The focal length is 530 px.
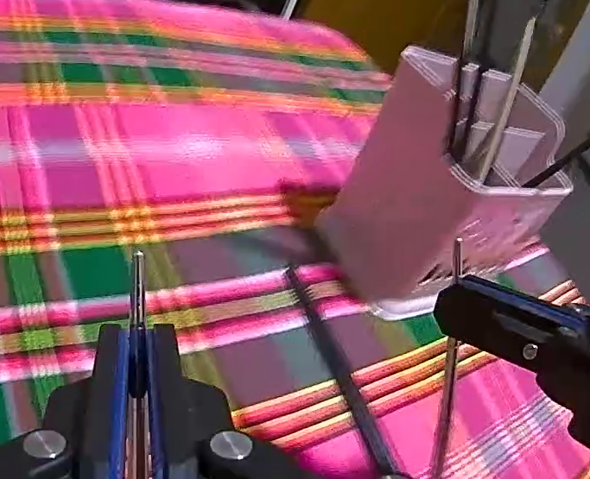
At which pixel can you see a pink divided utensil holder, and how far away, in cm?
[448,193], 29.0 cm

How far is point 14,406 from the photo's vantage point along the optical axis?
0.199 m

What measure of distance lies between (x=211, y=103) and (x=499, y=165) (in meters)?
0.240

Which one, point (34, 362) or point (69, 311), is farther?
point (69, 311)

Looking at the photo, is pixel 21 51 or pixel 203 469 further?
pixel 21 51

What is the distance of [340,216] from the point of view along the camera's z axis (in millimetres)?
373

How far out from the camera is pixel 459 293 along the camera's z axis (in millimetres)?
179

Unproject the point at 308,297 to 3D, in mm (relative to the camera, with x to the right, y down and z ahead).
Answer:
(9, 35, 322)

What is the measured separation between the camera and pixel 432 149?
0.296 metres

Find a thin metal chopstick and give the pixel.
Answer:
(137, 280)

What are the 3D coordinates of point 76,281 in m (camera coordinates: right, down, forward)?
(-0.112, 0.023, 0.258)

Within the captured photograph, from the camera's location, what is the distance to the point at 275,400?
265 mm

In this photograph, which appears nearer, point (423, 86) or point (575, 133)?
point (423, 86)

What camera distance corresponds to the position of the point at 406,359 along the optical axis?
326mm

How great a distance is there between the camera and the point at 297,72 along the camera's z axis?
56.4 cm

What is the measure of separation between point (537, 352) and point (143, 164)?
275mm

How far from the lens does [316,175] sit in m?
0.424

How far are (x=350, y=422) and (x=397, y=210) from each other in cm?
12.9

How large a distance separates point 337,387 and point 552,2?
4231 millimetres
